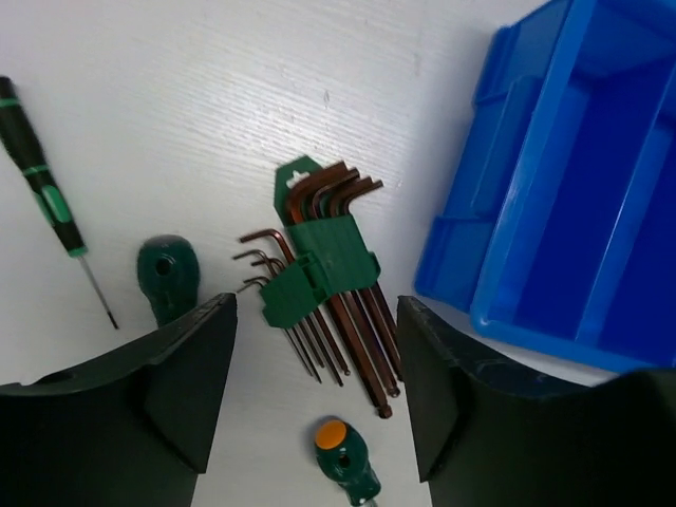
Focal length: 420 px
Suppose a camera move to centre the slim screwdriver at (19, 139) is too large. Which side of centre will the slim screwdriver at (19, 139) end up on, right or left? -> Right.
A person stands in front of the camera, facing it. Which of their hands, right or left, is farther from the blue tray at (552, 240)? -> Right.
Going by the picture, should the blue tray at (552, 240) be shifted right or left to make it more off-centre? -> Right.
